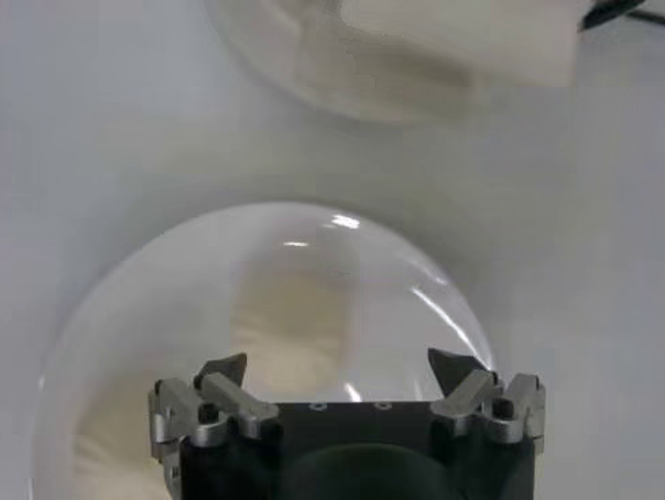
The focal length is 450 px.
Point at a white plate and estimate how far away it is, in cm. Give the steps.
Pixel: (284, 281)
Edges: (39, 408), (433, 265)
Size in the image = √((433 - 39)² + (408 - 265)²) = 419 px
Real size ≈ 26.9 cm
Distance from the camera = focal length · real size / size in the image = 450 · 26.9 / 419 = 28.9 cm
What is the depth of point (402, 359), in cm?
32.3
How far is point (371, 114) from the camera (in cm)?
33.0
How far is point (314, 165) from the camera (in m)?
0.325
